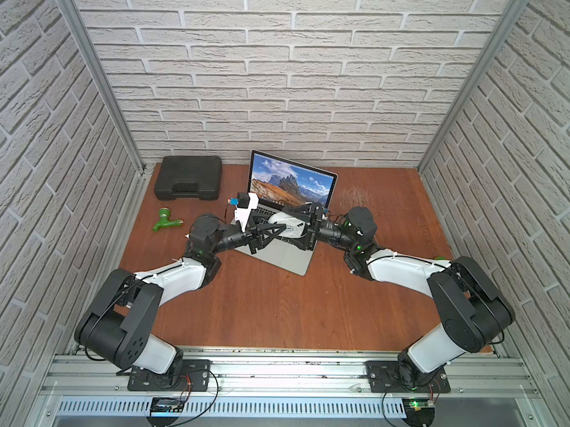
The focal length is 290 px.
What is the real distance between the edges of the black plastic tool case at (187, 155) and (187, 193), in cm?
17.5
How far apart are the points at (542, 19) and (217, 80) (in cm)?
88.0
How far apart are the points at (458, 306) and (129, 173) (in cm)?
116.3
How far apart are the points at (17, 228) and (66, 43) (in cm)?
51.6
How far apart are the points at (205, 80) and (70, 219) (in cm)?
58.6
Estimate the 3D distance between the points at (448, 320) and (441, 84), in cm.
81.1
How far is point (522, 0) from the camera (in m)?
0.764
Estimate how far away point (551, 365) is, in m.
0.700
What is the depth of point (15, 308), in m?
0.649
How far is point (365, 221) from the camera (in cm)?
66.7
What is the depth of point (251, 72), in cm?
95.3
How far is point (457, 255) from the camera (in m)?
1.034
